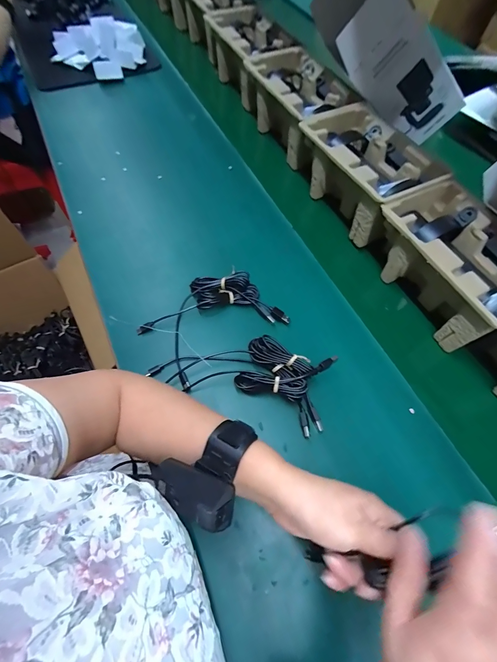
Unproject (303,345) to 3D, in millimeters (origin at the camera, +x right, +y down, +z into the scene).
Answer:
(95, 25, 536)

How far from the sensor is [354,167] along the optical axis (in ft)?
1.564

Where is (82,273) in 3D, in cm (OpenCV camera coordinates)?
(-49.1, -17.0, 90.9)

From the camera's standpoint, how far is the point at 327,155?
1.646 ft

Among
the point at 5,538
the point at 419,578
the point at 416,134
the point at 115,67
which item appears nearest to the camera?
the point at 5,538

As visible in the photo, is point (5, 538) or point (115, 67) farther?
point (115, 67)

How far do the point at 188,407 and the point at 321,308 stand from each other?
1.035 feet

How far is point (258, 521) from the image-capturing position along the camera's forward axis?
1.124 feet

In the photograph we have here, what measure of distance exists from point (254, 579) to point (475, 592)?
0.744ft

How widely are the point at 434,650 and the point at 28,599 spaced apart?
21.4cm

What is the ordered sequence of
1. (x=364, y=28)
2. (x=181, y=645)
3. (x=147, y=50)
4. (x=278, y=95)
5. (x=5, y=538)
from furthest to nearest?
(x=147, y=50)
(x=278, y=95)
(x=364, y=28)
(x=181, y=645)
(x=5, y=538)

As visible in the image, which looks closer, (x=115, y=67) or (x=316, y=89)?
(x=316, y=89)

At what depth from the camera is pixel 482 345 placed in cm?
45.4

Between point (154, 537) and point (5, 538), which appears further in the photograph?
point (154, 537)

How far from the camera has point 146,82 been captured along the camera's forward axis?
77.0 centimetres

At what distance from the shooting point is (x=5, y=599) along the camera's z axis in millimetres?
131

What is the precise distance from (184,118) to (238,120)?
171 millimetres

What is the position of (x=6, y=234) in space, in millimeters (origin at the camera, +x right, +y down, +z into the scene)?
(-600, -240, 761)

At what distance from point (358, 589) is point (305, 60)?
0.839 m

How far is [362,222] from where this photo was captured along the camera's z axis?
1.614ft

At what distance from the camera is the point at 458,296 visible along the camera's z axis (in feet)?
1.298

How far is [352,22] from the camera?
464mm

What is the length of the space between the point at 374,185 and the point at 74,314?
3.113 feet
